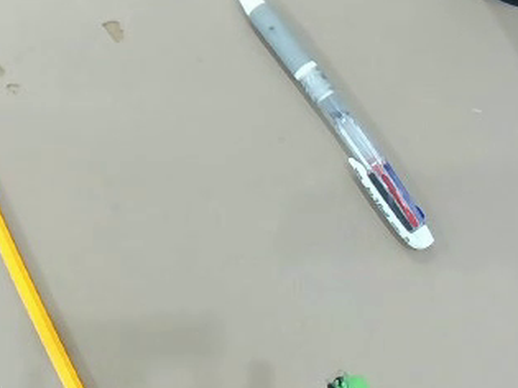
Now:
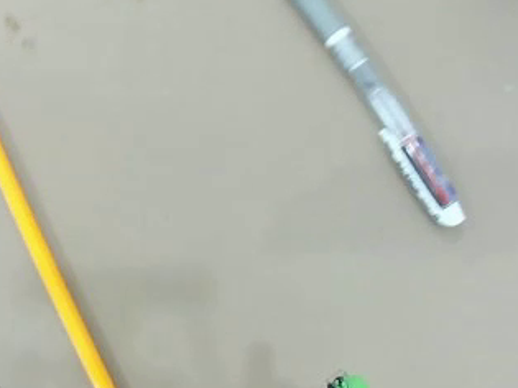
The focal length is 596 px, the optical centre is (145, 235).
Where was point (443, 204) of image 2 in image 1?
[412, 227]
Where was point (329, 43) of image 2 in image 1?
[297, 76]
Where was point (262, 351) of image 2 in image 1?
[240, 377]
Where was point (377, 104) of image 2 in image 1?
[344, 133]
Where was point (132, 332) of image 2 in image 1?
[114, 362]
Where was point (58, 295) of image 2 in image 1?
[42, 326]
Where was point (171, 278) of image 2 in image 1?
[151, 309]
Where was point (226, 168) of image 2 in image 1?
[201, 201]
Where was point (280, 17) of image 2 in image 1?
[251, 54]
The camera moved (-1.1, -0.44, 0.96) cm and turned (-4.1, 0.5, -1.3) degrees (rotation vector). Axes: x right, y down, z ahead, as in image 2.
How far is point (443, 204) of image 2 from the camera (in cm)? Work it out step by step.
Match in image 1: (412, 227)
Lens distortion: too large to triangulate
Estimated depth ≈ 22.1 cm
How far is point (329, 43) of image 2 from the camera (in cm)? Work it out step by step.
Match in image 1: (297, 76)
Lens distortion: too large to triangulate
Estimated depth ≈ 23.1 cm
